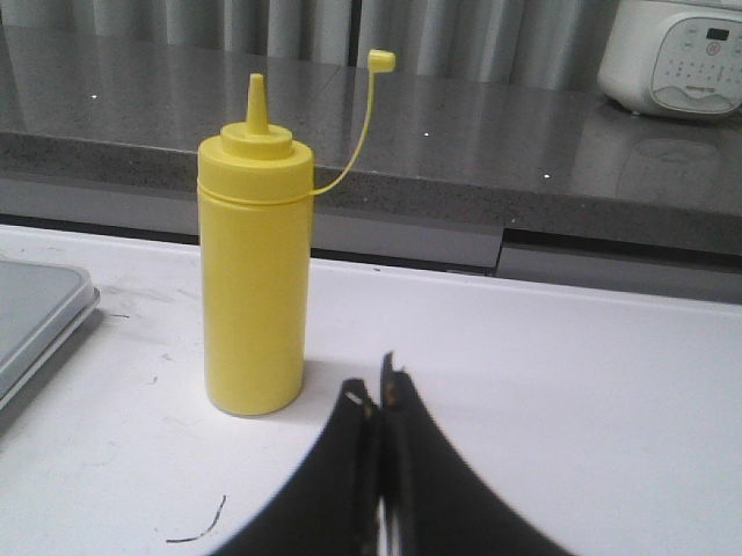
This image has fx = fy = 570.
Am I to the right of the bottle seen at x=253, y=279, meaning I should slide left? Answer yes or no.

Yes

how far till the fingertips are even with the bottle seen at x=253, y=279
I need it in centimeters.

Roughly 19.1 cm.

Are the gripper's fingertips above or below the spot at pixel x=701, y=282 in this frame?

Below.

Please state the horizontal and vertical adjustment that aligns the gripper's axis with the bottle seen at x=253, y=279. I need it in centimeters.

Left by 6.7 cm, down by 4.6 cm.

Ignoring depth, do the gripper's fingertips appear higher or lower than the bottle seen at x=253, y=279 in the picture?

Lower.

